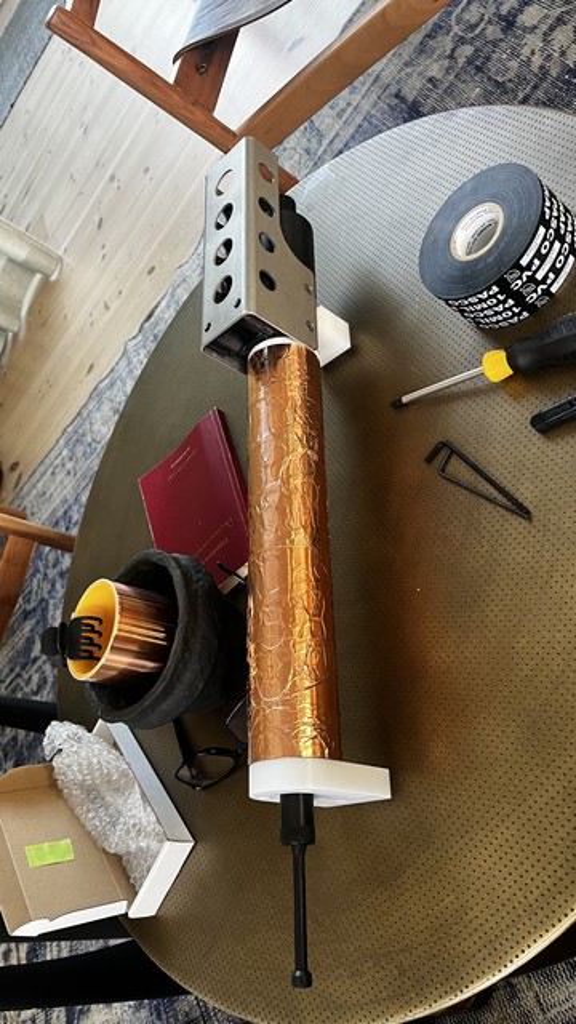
Operator: Depth comparison between the metal tool located at (480, 472) and the red book cover located at (200, 500): which is farther?
Robot: the red book cover
Operator: Depth comparison between the black rod located at (298, 845) and the screwdriver shaft located at (437, 386): which is farther?
Robot: the screwdriver shaft
Operator: How far is the metal tool located at (480, 472) away from the metal bracket with holes located at (255, 258)? Report lengths in mm.
Robot: ~250 mm
Operator: Is the metal bracket with holes located at (255, 258) less than 2500 mm from the camera?
Robot: yes
Operator: what is distance of the copper foil wrapping located at (290, 560) to the camera
Report lengths in mm.
Robot: ~998 mm
Operator: Is the gap between the camera and the surface at (376, 544) smaller than 1700 mm?
Robot: yes
Operator: What's the camera's distance to the surface at (380, 802)? Report lengths in mm.
Robot: ~988 mm
Operator: Say the depth of the surface at (432, 872). Report lengths in mm.
Robot: ~942 mm
